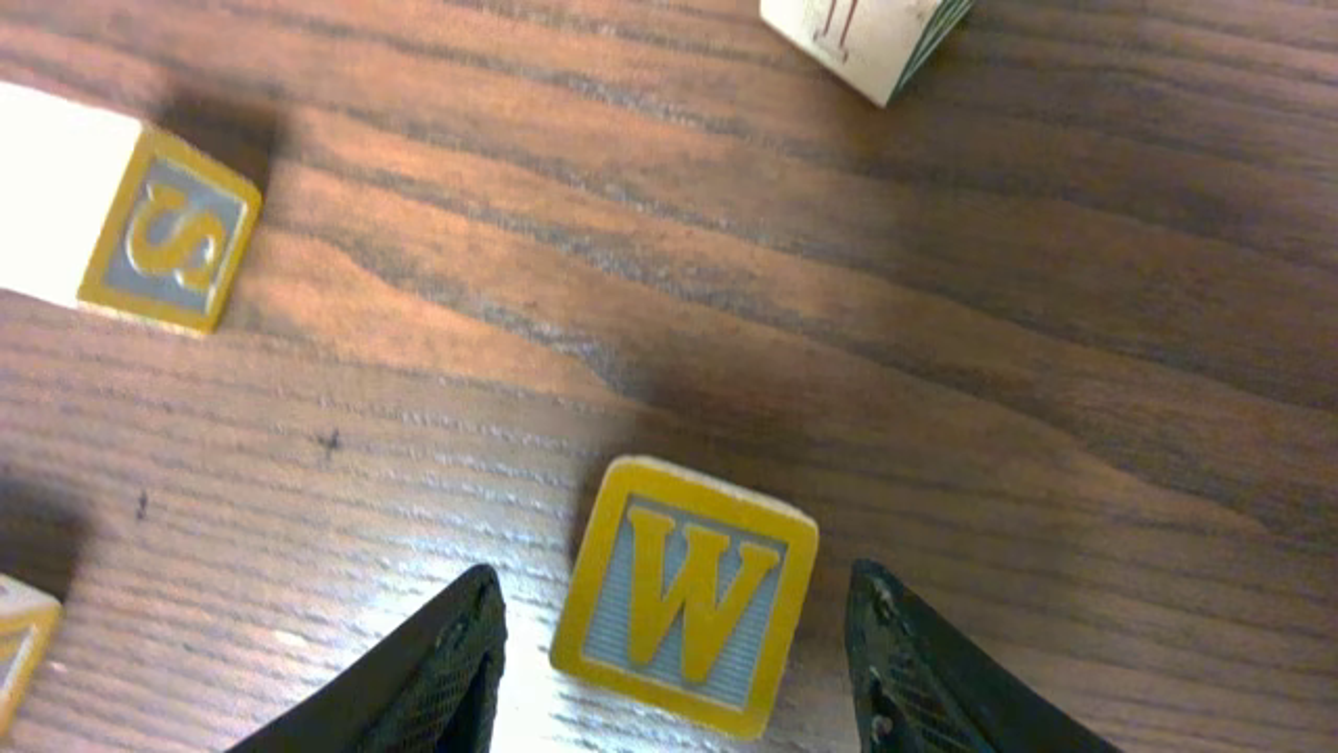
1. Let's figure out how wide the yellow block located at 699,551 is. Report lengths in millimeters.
around 29 millimeters
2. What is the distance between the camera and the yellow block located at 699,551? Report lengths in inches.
around 3.5 inches
